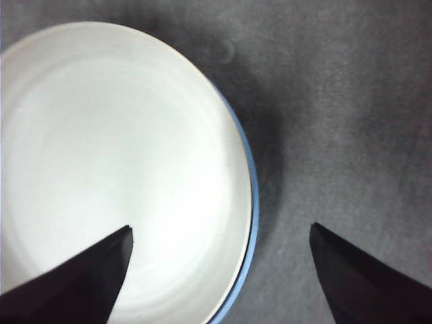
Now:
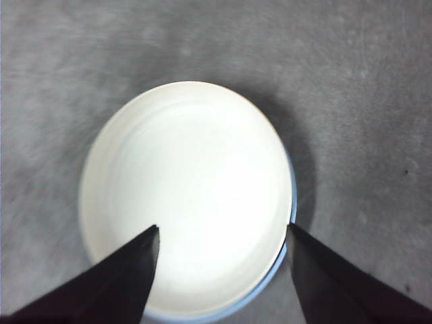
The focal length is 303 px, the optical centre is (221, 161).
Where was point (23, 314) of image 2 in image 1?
on the gripper
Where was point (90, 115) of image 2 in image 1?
out of view
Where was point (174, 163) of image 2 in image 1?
out of view
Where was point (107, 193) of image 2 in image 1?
out of view
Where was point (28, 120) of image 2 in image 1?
out of view
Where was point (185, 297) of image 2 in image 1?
out of view
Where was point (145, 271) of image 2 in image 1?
on the gripper
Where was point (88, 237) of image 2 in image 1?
out of view
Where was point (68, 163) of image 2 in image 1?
out of view
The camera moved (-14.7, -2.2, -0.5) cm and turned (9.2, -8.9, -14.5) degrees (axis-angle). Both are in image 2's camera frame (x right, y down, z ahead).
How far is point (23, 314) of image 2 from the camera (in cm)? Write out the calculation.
In image 1: it moves with the camera, so can't triangulate
Estimated depth ≈ 6.7 cm
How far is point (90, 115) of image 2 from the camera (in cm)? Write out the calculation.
In image 1: out of view, so can't triangulate
Estimated depth ≈ 37.5 cm
